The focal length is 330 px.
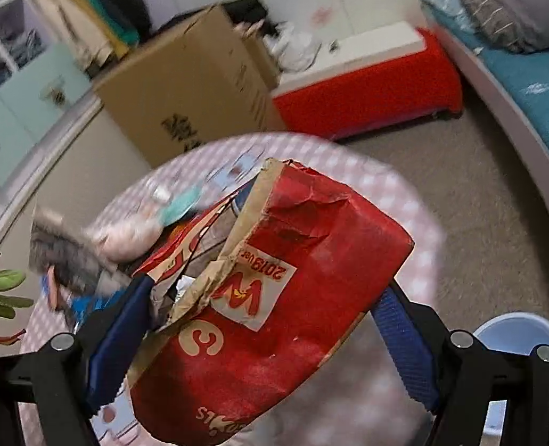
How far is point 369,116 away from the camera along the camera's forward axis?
132.0cm

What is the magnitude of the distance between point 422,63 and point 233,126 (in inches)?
30.98

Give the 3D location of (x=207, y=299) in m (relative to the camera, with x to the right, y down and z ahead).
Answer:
(-0.021, 0.025, 0.104)

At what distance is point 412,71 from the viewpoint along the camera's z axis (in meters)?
1.123

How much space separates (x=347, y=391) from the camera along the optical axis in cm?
19.6

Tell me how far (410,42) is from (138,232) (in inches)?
49.32

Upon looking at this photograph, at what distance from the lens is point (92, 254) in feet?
1.053

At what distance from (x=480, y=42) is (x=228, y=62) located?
2.846 ft

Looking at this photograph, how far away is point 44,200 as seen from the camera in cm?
77.6

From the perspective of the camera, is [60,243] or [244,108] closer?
[60,243]

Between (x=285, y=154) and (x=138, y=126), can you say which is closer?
(x=285, y=154)

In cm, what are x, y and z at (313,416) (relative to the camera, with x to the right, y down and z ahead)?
(2.7, 13.3, 19.4)

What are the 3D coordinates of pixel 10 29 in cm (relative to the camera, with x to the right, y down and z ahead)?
(-107.1, -74.9, 82.1)

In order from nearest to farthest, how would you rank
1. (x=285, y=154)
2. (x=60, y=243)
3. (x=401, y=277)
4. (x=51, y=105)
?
(x=401, y=277) < (x=60, y=243) < (x=285, y=154) < (x=51, y=105)

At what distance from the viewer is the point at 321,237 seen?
0.106 meters

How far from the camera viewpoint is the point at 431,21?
1174mm

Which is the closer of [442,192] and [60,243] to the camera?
[60,243]

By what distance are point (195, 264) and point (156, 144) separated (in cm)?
111.3

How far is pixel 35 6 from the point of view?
0.791m

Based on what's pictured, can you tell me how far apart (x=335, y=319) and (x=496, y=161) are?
4.180 feet

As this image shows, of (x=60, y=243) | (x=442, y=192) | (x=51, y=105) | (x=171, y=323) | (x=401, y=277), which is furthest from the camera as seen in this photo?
(x=442, y=192)

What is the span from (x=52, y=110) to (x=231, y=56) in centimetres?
65.5

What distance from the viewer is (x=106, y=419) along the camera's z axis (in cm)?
25.1
